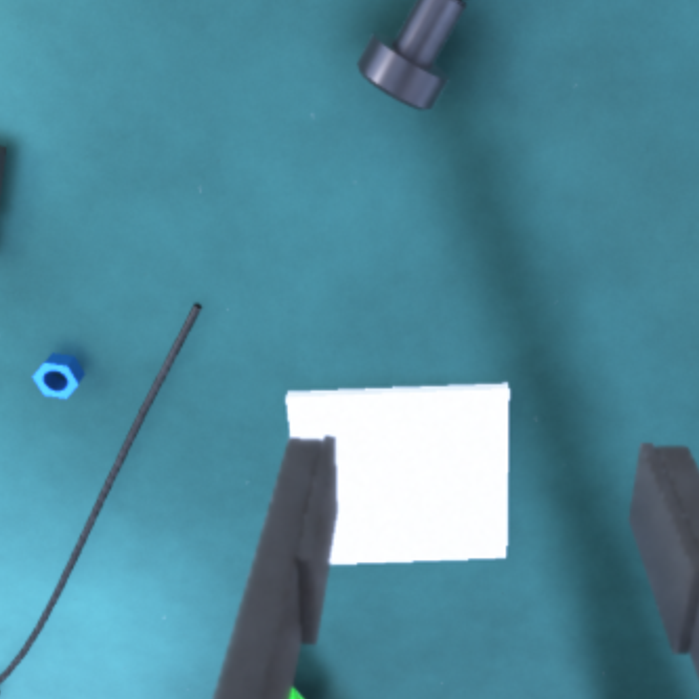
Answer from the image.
Going by depth from the camera, is the bolt @ (437, 11) the nearer one relative to the tile @ (414, 469)? Write 1 for yes and 0 for no. 1
Tell me how much more distant the nut @ (53, 383) is than the spot at (267, 24). Round it. Say it as you would aloud. three inches
Now determine: the spot at (378, 540) or the spot at (22, 30), which is farther from the camera? the spot at (378, 540)
Give the 3D distance separating the bolt @ (437, 11) and the tile @ (414, 469). Round it. Say it as you would aloud. eight inches
Depth reading at the spot at (580, 318)? Round it. Say it as you would aloud. thirteen inches
